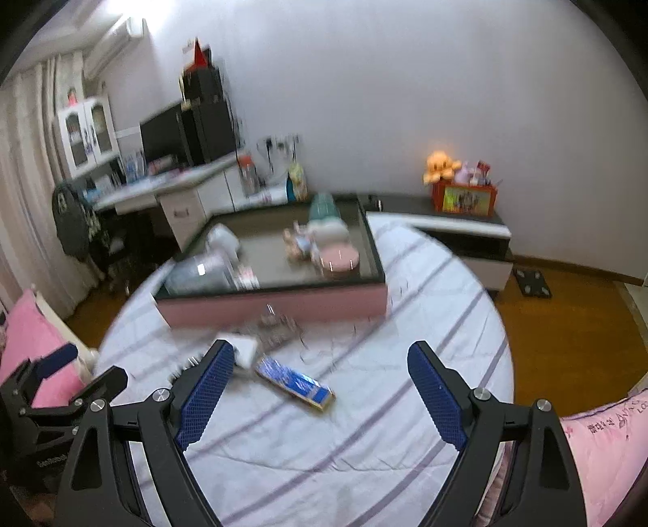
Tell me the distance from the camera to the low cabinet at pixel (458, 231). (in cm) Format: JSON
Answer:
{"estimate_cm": 99.1}
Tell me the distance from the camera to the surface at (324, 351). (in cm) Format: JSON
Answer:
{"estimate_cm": 24.8}
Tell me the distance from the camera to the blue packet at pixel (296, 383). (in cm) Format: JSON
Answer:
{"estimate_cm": 20.9}
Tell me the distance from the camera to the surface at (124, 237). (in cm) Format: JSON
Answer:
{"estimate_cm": 142.2}
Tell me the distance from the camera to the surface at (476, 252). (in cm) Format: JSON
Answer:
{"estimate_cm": 101.9}
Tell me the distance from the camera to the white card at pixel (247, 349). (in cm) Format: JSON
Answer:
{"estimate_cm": 23.6}
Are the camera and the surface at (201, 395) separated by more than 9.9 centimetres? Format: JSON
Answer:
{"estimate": false}
